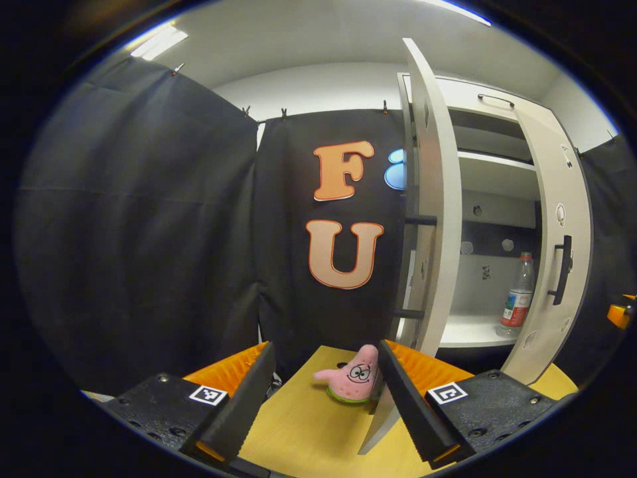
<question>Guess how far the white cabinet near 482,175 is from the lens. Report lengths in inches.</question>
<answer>Approximately 16.7 inches.</answer>
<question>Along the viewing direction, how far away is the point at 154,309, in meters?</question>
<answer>Approximately 0.470 meters.</answer>
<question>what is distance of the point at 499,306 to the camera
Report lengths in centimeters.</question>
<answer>Approximately 49.8 centimeters.</answer>
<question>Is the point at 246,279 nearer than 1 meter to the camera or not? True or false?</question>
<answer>True.</answer>
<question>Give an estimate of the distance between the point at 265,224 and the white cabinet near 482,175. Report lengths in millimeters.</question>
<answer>Approximately 839 millimeters.</answer>
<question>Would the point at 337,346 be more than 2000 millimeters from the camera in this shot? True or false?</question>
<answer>False.</answer>
